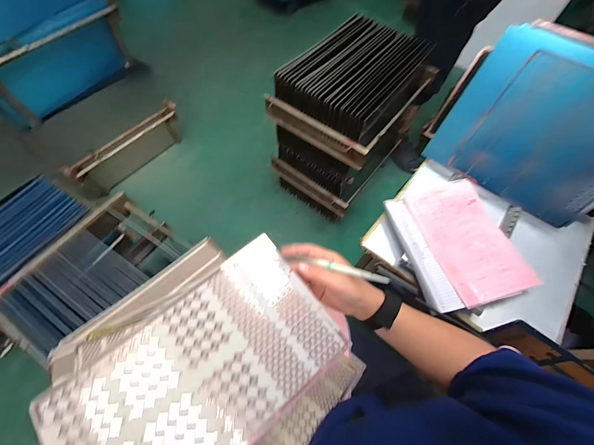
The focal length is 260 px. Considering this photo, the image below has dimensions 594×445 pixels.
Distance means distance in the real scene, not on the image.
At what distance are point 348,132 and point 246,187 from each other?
71.7 centimetres

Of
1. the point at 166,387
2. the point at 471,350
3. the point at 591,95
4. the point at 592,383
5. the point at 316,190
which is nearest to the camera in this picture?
the point at 166,387

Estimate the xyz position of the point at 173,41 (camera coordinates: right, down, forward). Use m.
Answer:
(-0.838, -1.225, 1.747)

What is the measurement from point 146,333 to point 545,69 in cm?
90.2

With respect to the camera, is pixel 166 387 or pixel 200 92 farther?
pixel 200 92

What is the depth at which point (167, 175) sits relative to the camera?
129.2 cm

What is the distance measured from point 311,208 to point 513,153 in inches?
30.75

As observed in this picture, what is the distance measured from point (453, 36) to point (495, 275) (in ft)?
3.476

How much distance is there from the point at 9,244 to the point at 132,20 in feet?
5.547

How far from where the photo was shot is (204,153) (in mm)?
1391

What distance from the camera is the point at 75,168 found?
1.103 metres

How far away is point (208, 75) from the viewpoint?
1807mm

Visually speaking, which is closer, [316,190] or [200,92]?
[316,190]

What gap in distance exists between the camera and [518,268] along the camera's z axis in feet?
1.933

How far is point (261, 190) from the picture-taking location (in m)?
1.342

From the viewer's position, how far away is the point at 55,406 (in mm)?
285

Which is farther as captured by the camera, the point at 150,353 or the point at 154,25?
the point at 154,25

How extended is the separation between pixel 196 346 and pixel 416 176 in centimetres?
72.5

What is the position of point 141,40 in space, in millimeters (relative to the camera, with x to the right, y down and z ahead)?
(-1048, -1225, 1734)

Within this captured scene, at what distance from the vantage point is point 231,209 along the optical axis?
131.7 centimetres

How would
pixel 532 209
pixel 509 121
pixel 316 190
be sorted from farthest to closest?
pixel 316 190
pixel 532 209
pixel 509 121

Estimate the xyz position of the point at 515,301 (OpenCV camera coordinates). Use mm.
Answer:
(536, 193, 633)

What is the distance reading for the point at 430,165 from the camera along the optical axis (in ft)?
2.619
